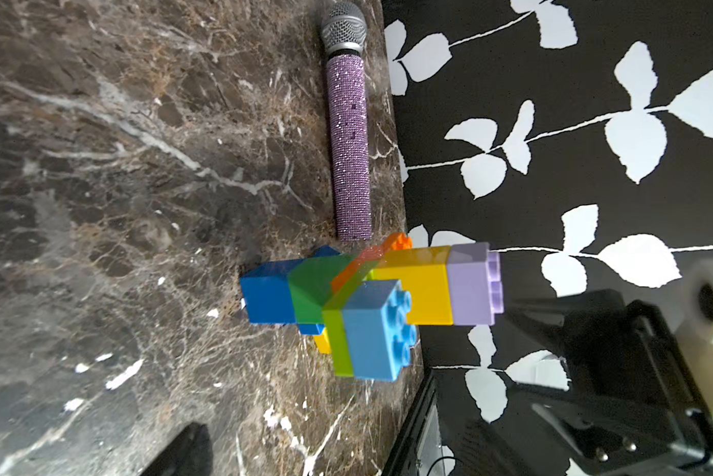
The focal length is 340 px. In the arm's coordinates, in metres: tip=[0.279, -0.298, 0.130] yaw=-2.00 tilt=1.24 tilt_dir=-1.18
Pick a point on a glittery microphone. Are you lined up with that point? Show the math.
Glittery microphone: at (345, 27)
Spot straight below the gripper: (88, 406)
Error right in the picture ≈ 0.162 m
Error up in the picture ≈ 0.321 m
Picture right, in the arm's axes = (cos(yaw), sin(yaw)) = (cos(-2.00), sin(-2.00)) = (-0.416, -0.909)
Picture up, in the arm's axes = (-sin(yaw), cos(yaw)) = (0.909, -0.416)
Move = error right × picture right + error up × picture up = 0.162 × (-0.416, -0.909) + 0.321 × (0.909, -0.416) = (0.224, -0.281) m
New position = tip + move = (0.279, -0.298) + (0.224, -0.281) = (0.503, -0.579) m
Distance to move = √(0.224² + (-0.281)²) = 0.359 m
Lined up (within 0.02 m)? 0.359 ≥ 0.02, so no
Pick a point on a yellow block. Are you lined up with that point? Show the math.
Yellow block: at (417, 266)
Spot straight below the gripper: (88, 406)
Error right in the picture ≈ 0.085 m
Error up in the picture ≈ 0.061 m
Picture right, in the arm's axes = (cos(yaw), sin(yaw)) = (cos(-2.00), sin(-2.00)) = (-0.416, -0.909)
Picture up, in the arm's axes = (-sin(yaw), cos(yaw)) = (0.909, -0.416)
Move = error right × picture right + error up × picture up = 0.085 × (-0.416, -0.909) + 0.061 × (0.909, -0.416) = (0.020, -0.103) m
New position = tip + move = (0.279, -0.298) + (0.020, -0.103) = (0.299, -0.401) m
Distance to move = √(0.020² + (-0.103)²) = 0.105 m
Lined up (within 0.02 m)? 0.105 ≥ 0.02, so no
